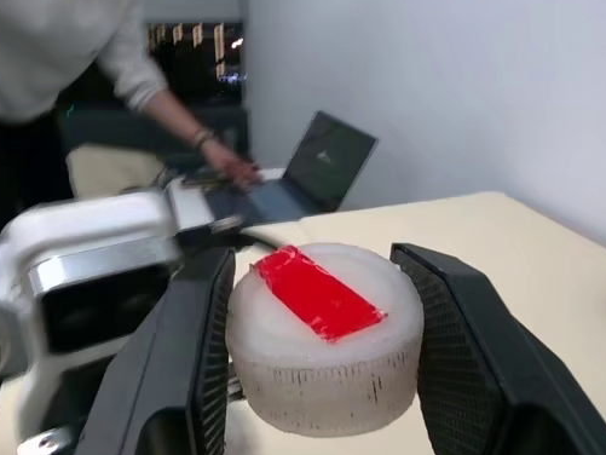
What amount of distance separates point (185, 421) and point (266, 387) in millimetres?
23

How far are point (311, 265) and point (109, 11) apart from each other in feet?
3.38

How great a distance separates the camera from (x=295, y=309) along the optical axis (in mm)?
83

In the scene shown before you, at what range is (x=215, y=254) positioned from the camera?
0.09 m

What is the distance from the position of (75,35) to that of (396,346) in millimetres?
1039

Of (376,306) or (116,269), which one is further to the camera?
(116,269)

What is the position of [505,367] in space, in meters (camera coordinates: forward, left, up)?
(0.066, -0.026, -0.018)

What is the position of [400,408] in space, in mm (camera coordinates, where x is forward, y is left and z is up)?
(83, -16, -30)

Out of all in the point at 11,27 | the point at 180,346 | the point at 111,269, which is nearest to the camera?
the point at 180,346

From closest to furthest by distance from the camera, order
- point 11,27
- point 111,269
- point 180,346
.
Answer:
point 180,346
point 111,269
point 11,27

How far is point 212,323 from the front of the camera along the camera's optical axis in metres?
0.07

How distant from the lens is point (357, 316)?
0.08 meters

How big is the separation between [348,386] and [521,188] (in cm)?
86.4

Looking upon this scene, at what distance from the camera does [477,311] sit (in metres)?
0.07

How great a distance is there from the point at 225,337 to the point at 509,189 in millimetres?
888

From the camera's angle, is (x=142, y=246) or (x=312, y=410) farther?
(x=142, y=246)

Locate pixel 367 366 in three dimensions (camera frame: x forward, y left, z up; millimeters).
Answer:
(76, -10, -21)

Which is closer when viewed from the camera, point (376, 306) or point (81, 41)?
point (376, 306)

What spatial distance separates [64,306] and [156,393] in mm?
79

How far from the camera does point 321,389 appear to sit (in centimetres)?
7.7

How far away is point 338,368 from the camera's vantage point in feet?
0.25

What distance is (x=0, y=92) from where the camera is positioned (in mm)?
961

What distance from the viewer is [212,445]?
0.220 feet
